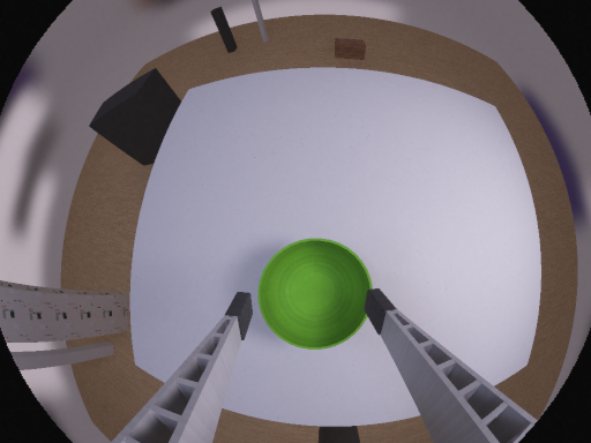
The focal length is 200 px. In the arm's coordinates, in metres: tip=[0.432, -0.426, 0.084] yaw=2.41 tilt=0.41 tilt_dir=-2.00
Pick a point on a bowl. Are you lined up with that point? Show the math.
Bowl: pixel (314, 293)
Going straight down, the gripper lands at: (315, 286)
Offset right in the picture ≈ -0.001 m
Offset up in the picture ≈ -0.010 m
Picture right, in the arm's axes = (cos(yaw), sin(yaw)) = (cos(2.41), sin(2.41)) = (-0.744, 0.668)
Picture up, in the arm's axes = (-sin(yaw), cos(yaw)) = (-0.668, -0.744)
Move = offset right · picture right + offset up · picture up = -0.001 · (-0.744, 0.668) + (-0.010) · (-0.668, -0.744) = (0.007, 0.007) m
New position = tip + move = (0.432, -0.426) + (0.007, 0.007) = (0.439, -0.419) m
Distance to move = √(0.007² + 0.007²) = 0.010 m
Lined up (within 0.02 m)? 0.010 < 0.02, so yes
